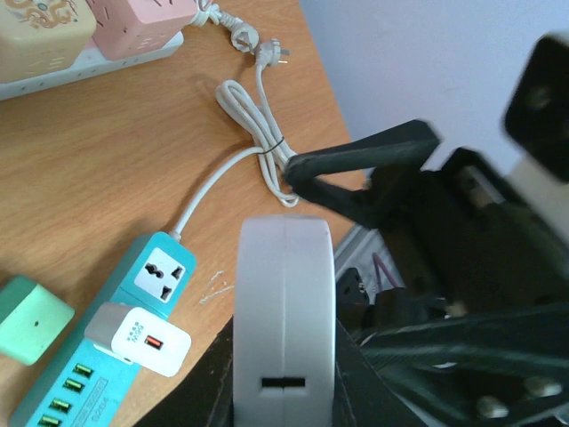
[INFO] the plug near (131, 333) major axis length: 6.8 cm
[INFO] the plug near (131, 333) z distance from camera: 20.6 cm
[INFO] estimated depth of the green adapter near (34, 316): 21.6 cm
